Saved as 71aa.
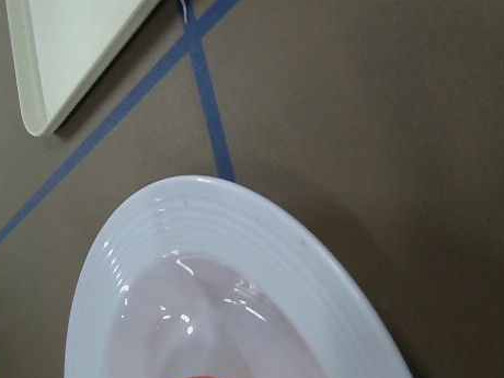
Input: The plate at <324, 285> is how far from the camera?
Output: Approximately 5.8 inches
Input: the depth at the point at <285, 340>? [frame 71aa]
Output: Approximately 7.0 inches
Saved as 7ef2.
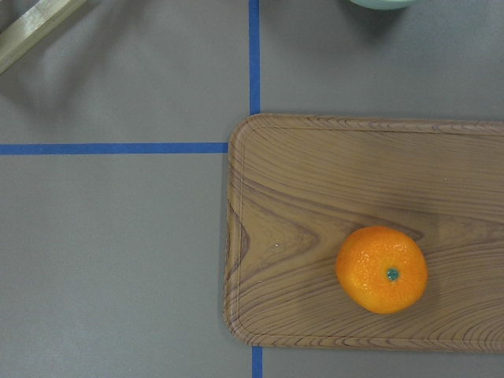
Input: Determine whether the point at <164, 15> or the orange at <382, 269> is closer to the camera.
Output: The orange at <382, 269>
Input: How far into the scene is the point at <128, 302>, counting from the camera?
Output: Approximately 13.6 inches
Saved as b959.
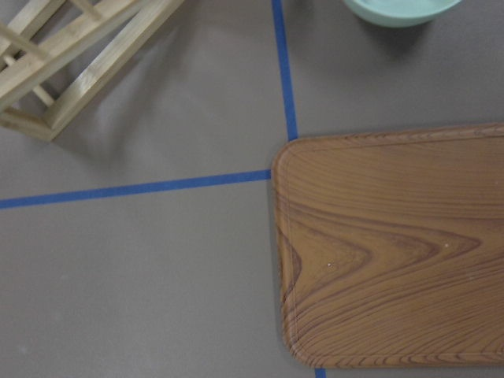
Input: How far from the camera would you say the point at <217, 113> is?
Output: Approximately 14.5 inches
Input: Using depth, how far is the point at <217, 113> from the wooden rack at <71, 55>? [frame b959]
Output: Approximately 5.4 inches
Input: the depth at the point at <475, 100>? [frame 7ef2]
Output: Approximately 13.6 inches
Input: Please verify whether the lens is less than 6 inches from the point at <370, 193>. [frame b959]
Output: No
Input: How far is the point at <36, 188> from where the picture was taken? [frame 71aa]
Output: Approximately 15.9 inches
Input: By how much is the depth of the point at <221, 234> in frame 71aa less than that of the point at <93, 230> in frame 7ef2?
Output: 6.4 inches
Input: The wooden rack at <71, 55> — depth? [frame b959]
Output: Approximately 12.5 inches
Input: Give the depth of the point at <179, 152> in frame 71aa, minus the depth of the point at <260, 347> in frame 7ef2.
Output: -3.4 inches
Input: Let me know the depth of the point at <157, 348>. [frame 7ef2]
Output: Approximately 13.6 inches
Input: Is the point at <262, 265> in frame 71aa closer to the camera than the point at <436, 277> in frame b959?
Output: Yes
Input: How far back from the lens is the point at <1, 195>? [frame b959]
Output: Approximately 15.4 inches
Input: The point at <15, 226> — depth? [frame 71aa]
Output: Approximately 17.4 inches
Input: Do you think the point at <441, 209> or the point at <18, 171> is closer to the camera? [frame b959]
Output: The point at <441, 209>
